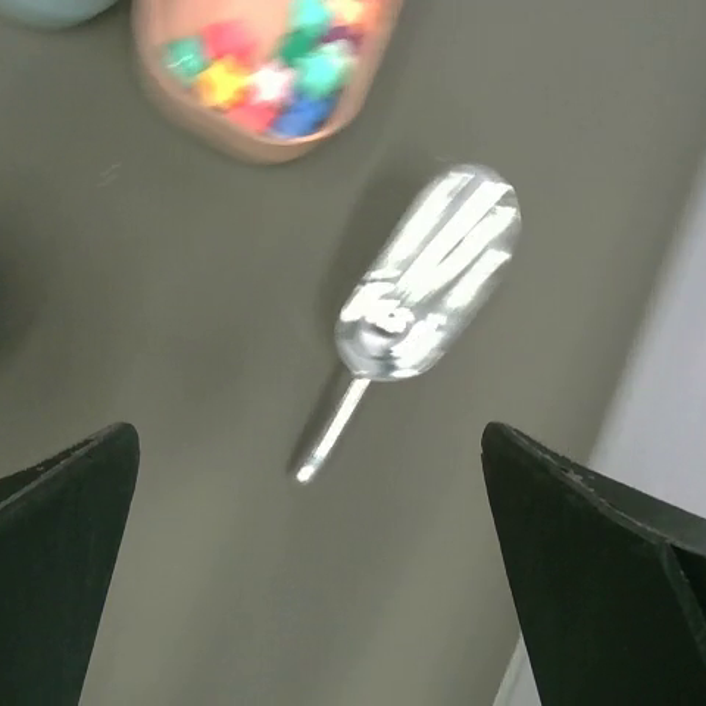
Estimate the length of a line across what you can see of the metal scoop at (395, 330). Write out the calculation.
Actual size: about 18.9 cm
Endpoints: (295, 479), (500, 177)
Apparent size = sqrt((500 - 295)^2 + (479 - 177)^2) = 365 px
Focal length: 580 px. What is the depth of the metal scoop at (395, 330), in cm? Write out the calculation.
Distance = focal length * actual size / apparent size = 580 * 18.9 / 365 = 30.0 cm
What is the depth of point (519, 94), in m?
0.360
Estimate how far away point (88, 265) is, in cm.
27.3
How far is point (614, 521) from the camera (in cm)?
8.7
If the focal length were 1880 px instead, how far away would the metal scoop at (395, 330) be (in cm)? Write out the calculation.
Distance = focal length * actual size / apparent size = 1880 * 18.9 / 365 = 97.3 cm
